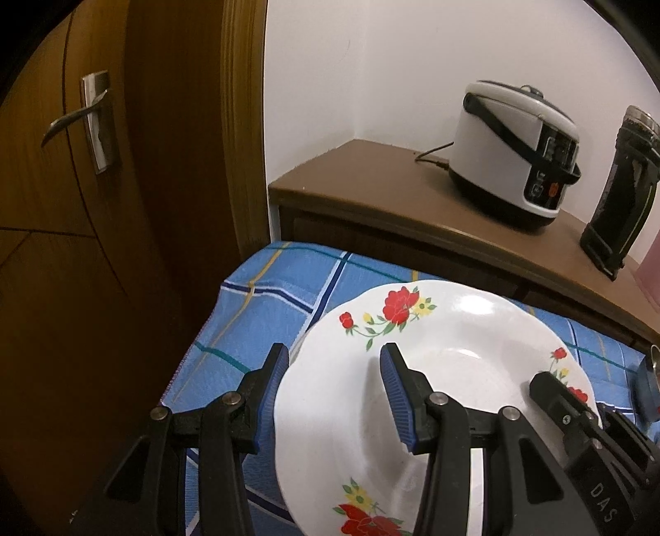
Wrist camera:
[request] From the camera, how far is the point at (133,175) in mm?
[reply] ~278 millimeters
[request] Give me the range from the camera to the point at (180,326). (in mm)
[reply] ~494 millimeters
[request] the camera and the point at (153,321) more than 200 millimeters apart? True or false?
[reply] True
[request] What's the camera depth reading for the point at (284,272) in mm?
[reply] ~256 millimeters
[request] Say whether the point at (507,360) sits closer to the lens than the point at (321,108) does. True or false?
[reply] True
[request] Work out how far the point at (306,354) is from the camera's viewpoint. (in mm)
[reply] ~113 millimeters
[request] What's the straight distance from the point at (507,360) over to the point at (180,326) in mm?
[reply] ~584 millimeters
